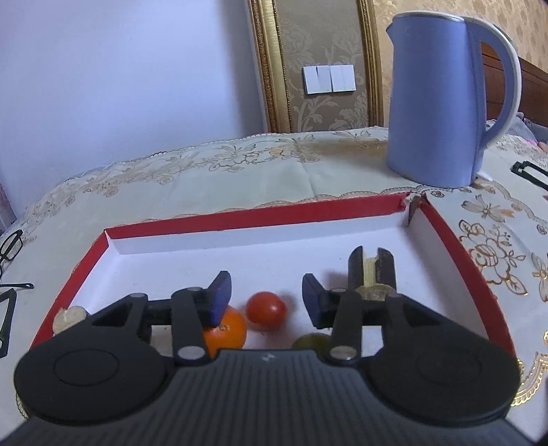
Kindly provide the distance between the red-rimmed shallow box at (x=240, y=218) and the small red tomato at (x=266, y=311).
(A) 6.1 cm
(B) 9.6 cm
B

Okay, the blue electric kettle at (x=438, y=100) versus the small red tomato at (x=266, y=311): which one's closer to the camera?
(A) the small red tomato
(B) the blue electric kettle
A

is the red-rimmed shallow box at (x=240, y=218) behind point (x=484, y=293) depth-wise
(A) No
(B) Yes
B

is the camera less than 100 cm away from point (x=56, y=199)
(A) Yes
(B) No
A

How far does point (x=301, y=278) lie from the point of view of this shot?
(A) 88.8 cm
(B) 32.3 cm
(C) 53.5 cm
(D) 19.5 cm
D

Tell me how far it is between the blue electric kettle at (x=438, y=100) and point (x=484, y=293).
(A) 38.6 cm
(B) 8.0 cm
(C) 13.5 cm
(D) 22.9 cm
D

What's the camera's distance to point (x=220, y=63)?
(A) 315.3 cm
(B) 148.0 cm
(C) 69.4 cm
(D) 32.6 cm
C

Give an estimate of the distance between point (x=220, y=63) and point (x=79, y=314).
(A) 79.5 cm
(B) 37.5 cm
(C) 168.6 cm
A

